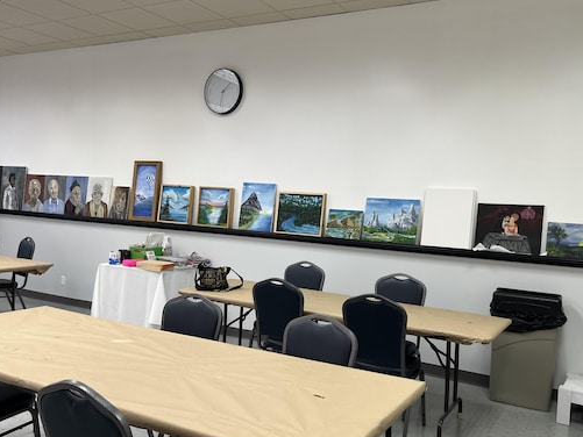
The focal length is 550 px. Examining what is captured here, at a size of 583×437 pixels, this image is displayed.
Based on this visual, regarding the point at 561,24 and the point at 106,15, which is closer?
the point at 561,24

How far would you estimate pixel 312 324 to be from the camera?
2.76 m

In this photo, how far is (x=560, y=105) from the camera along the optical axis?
14.4 ft

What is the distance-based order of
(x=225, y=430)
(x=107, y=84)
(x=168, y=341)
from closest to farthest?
(x=225, y=430) → (x=168, y=341) → (x=107, y=84)

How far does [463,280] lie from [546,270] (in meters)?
0.64

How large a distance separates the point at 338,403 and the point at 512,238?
301 cm

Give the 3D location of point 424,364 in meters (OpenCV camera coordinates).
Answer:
(1.17, 1.28, 4.84)

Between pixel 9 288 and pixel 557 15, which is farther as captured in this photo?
pixel 9 288

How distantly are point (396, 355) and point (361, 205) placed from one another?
2145 mm

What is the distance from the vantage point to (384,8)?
5.09 metres

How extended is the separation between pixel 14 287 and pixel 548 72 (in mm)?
5413

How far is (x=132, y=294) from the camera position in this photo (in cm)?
527

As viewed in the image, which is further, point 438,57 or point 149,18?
point 149,18

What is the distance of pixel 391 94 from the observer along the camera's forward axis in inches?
200

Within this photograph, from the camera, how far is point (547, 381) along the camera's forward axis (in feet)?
13.2

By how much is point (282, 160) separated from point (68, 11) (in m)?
2.68

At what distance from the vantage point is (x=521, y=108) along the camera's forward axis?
178 inches

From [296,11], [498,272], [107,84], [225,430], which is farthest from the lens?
[107,84]

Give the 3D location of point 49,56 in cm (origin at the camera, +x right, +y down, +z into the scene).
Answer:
(-327, -219, 749)

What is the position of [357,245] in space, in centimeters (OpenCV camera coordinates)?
(61, 25, 507)

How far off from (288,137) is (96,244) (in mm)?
2900

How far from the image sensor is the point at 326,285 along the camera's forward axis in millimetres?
5298

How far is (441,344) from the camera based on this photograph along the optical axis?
4.92 meters
